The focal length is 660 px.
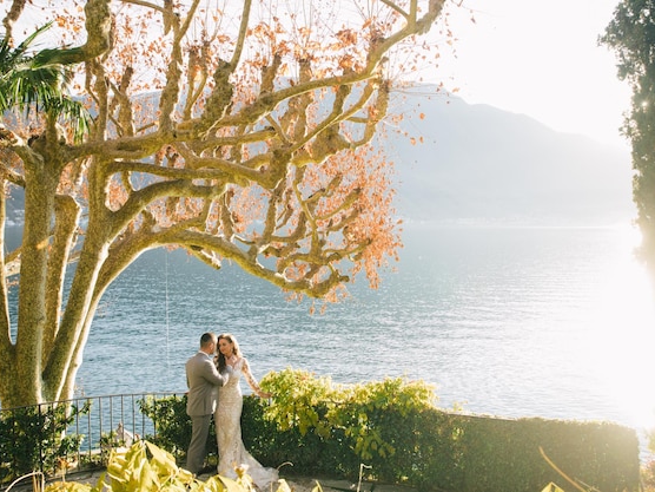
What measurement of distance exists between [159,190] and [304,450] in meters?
5.51

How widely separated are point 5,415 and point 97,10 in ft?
22.0

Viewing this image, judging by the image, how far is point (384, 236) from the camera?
15.2 m

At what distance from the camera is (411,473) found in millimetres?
11024

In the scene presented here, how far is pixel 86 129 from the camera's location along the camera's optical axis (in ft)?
40.0

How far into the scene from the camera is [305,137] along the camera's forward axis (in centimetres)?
1134

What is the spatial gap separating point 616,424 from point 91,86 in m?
12.4

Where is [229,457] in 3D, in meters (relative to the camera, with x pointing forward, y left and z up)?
(11.08, 1.65, -3.55)

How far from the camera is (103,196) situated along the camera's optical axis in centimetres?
1291

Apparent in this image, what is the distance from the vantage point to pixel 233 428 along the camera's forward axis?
11125mm

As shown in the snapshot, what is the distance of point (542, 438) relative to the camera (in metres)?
10.5

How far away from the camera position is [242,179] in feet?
39.7

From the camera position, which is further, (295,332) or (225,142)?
(295,332)

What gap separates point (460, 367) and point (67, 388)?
50755 millimetres

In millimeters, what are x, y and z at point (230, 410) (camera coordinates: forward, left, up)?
(11094, 1637, -2757)

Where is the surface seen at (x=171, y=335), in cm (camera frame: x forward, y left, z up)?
(6681, 1583, -908)

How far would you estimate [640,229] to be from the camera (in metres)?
12.9

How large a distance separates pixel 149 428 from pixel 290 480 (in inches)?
937

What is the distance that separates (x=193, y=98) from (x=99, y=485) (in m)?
11.7

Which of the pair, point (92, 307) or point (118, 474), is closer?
point (118, 474)

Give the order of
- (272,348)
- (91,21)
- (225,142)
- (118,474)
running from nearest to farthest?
(118,474) → (91,21) → (225,142) → (272,348)

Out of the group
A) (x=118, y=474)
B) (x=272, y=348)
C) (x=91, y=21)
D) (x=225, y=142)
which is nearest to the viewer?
(x=118, y=474)
